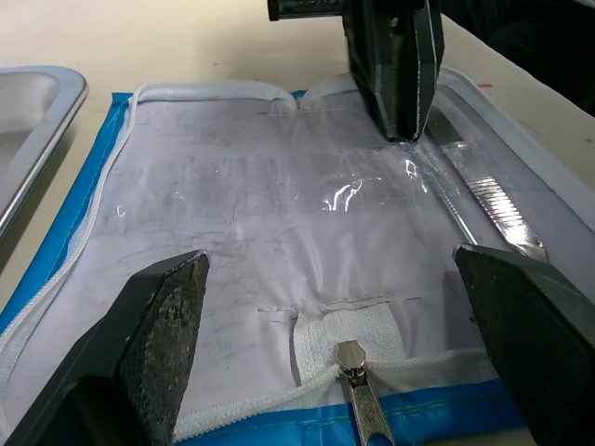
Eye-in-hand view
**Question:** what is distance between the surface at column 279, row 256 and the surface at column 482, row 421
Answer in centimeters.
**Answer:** 6.8 cm

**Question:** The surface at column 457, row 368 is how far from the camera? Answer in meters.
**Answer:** 0.088 m

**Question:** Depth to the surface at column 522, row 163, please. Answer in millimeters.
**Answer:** 142 mm

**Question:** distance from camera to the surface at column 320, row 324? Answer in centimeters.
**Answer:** 9.9 cm

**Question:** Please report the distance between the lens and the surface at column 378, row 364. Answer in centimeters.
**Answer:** 8.9 cm

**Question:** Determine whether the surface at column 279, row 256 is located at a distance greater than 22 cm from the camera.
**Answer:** No

